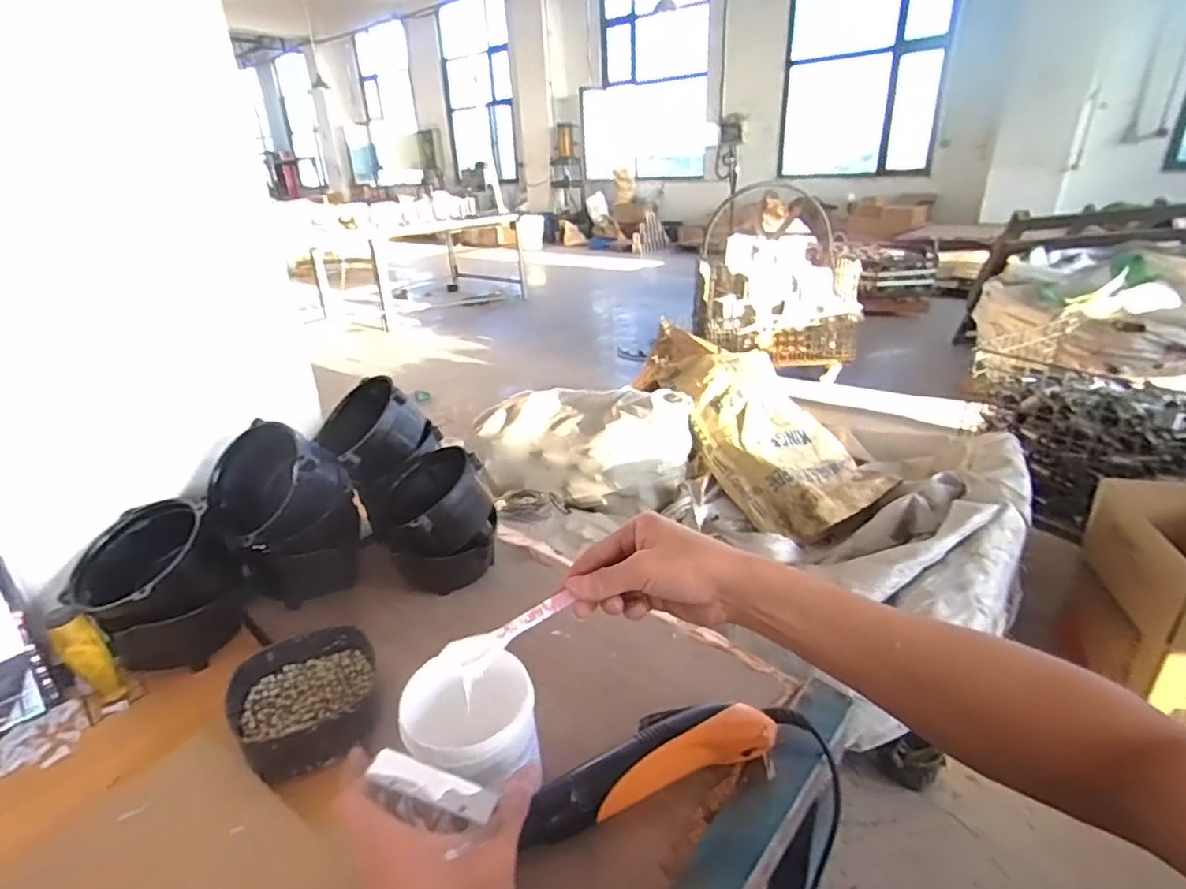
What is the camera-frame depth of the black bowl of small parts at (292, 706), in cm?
53.5
